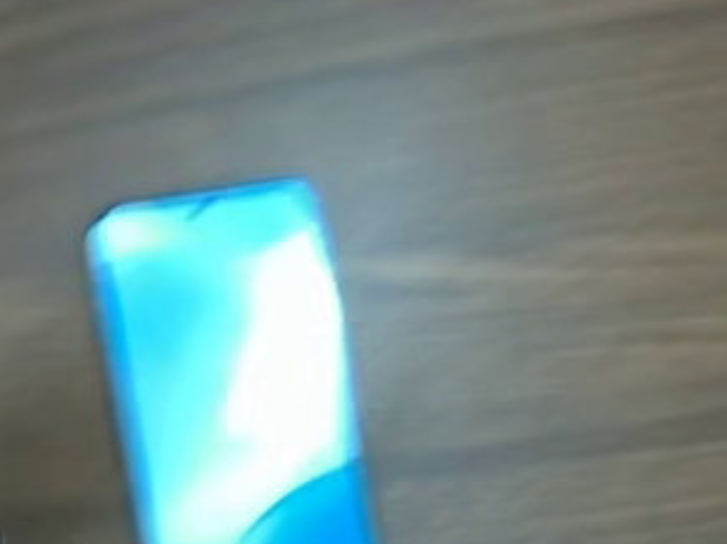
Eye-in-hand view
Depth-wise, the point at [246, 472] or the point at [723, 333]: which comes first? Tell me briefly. The point at [246, 472] is nearer the lens.
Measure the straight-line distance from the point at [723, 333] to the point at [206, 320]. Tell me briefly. About 20.5 cm.
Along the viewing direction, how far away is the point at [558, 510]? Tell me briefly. 30.2 cm from the camera.
